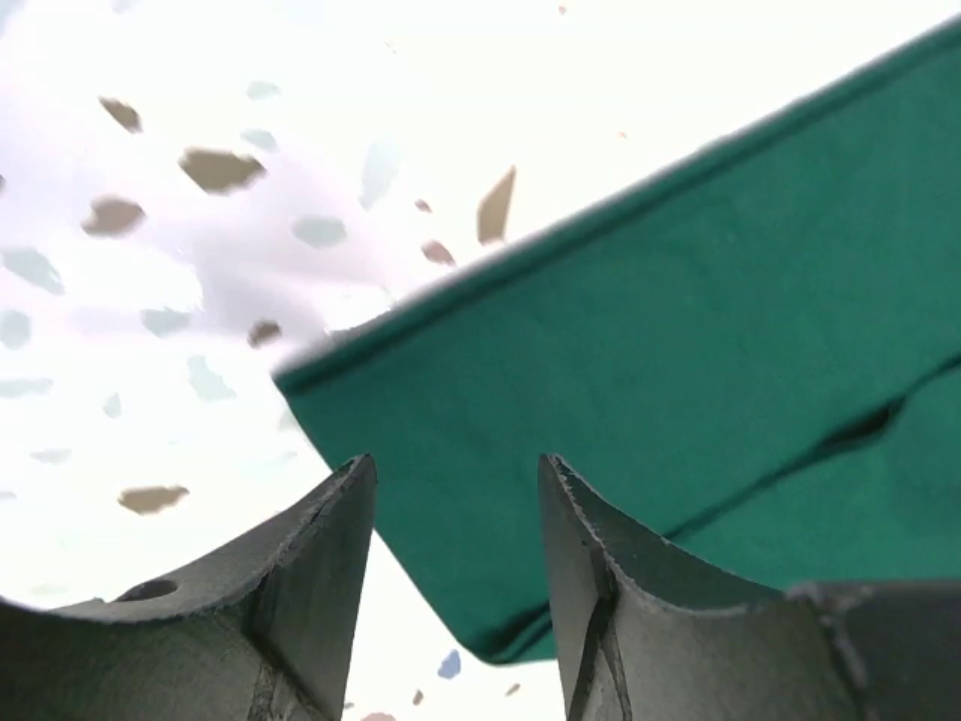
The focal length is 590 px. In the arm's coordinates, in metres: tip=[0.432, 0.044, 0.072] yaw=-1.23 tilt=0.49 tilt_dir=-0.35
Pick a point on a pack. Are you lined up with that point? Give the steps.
Pack: pixel (706, 331)
Spot straight below the gripper: (408, 364)
Error right in the image: about 0.122 m
Error up in the image: about -0.004 m
Image right, in the arm's axes = (cos(yaw), sin(yaw)) = (cos(-1.23), sin(-1.23)) = (0.334, -0.942)
Image up, in the arm's axes = (-sin(yaw), cos(yaw)) = (0.942, 0.334)
Move = error right * image right + error up * image up = 0.122 * (0.334, -0.942) + (-0.004) * (0.942, 0.334) = (0.037, -0.116) m
Goal = tip + move = (0.432, 0.044) + (0.037, -0.116) = (0.469, -0.072) m
Length of the move = sqrt(0.037^2 + (-0.116)^2) = 0.122 m
Lined up (within 0.02 m)? 0.122 >= 0.02, so no
